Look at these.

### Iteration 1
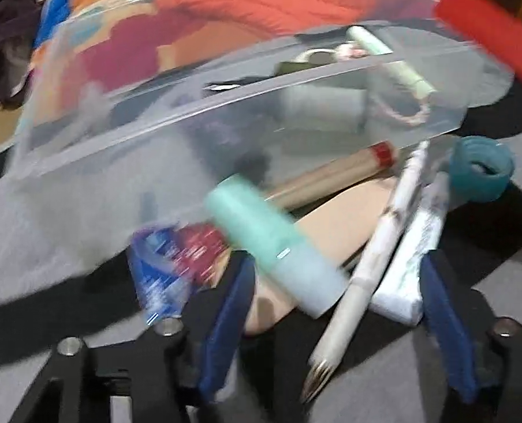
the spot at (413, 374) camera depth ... 12.9 centimeters
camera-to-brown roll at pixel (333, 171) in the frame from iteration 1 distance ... 18.2 centimeters
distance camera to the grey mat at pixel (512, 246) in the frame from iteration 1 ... 15.4 centimeters

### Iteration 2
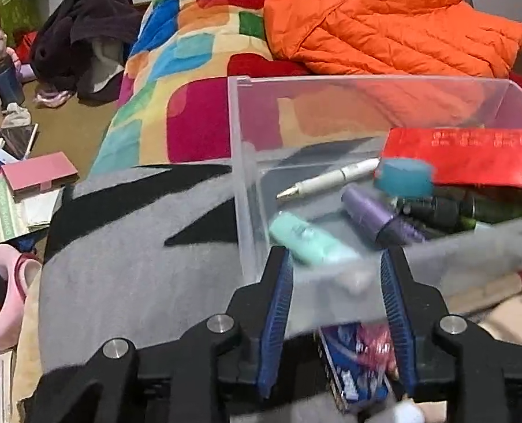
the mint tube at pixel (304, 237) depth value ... 21.8 centimeters
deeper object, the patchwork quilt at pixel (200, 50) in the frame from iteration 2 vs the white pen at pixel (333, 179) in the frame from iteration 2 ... The patchwork quilt
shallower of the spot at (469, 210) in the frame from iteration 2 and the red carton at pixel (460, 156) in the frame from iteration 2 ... The spot at (469, 210) in the frame from iteration 2
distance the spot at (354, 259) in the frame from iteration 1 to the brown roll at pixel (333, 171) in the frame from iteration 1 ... 4.8 centimeters
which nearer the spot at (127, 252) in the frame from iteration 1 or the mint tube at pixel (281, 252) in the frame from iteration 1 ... The mint tube at pixel (281, 252) in the frame from iteration 1
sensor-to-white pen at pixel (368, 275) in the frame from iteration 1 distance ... 14.6 centimeters
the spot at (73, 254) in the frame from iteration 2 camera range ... 23.4 centimeters
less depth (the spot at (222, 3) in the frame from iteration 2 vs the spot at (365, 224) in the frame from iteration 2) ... The spot at (365, 224) in the frame from iteration 2
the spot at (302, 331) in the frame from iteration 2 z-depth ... 18.7 centimeters
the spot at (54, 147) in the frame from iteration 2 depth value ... 70.8 centimeters
